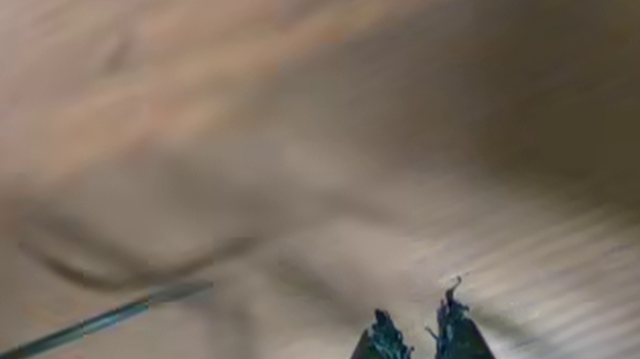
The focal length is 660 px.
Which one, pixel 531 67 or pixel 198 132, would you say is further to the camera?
pixel 198 132

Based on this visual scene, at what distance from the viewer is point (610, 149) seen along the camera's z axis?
0.706ft

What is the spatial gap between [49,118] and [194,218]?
0.080 m

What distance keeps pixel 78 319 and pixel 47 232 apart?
3.8cm

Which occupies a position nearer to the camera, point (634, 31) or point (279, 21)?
point (634, 31)

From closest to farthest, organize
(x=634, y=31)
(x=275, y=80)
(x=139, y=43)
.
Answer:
(x=634, y=31) < (x=275, y=80) < (x=139, y=43)

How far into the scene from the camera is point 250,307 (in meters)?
0.248

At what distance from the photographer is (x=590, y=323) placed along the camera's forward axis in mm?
210

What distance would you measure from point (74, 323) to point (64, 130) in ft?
0.255

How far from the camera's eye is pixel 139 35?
28.0 centimetres

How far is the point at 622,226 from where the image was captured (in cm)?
21.1

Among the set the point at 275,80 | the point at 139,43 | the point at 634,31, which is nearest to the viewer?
the point at 634,31

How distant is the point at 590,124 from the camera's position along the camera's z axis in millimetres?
218

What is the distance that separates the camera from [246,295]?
0.249 metres

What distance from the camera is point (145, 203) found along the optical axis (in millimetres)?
268

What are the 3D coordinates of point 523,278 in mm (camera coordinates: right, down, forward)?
(69, 34, 219)

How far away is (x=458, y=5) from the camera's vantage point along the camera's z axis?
0.785 ft

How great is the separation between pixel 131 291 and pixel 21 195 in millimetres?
65

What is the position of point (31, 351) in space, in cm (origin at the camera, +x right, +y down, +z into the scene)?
(-11.0, 6.6, 27.4)

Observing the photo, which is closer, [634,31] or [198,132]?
[634,31]

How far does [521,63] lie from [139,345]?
176 millimetres

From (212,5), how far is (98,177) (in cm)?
8.3

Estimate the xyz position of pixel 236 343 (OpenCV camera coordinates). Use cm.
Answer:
(-2.9, 5.9, 24.8)
